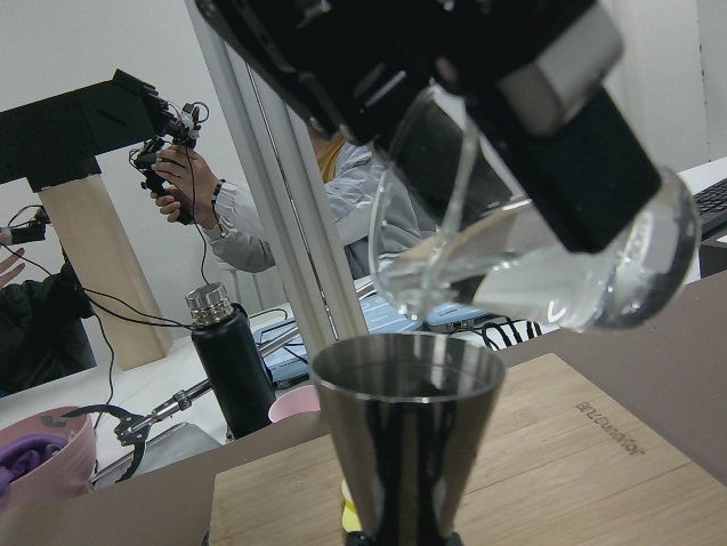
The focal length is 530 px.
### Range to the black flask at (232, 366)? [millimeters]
~651 mm.

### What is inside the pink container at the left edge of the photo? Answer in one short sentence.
A purple item is in the pink container.

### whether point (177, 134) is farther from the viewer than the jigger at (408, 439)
Yes.

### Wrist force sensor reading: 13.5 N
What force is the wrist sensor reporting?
13.5 N

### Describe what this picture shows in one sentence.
A black gripper tips a clear glass vessel of liquid over a metal cup near a wooden board, while people handle equipment in the background.

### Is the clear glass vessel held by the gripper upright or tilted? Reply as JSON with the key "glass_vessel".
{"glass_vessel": "tilted"}

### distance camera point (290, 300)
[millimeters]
~484 mm.

